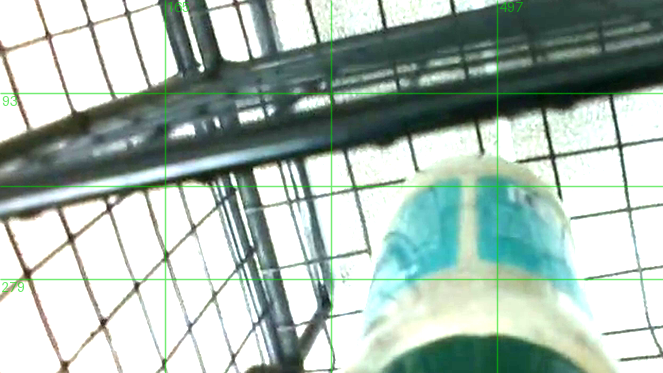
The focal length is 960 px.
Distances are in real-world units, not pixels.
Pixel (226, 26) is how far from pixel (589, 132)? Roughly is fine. They're about 93 mm apart.
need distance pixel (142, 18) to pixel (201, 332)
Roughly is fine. It comes to 84 mm.
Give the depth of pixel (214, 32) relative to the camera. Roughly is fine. It's roughly 239 mm from the lens.
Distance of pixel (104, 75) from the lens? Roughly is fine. That's 248 mm.
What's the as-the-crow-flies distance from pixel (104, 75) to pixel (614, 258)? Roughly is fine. Estimated: 137 mm.
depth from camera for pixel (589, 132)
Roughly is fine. 235 mm or so.
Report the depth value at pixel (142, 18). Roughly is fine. Roughly 242 mm from the viewpoint.
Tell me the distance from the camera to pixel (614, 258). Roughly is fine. I'd estimate 241 mm.
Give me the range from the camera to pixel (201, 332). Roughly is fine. 265 mm from the camera.
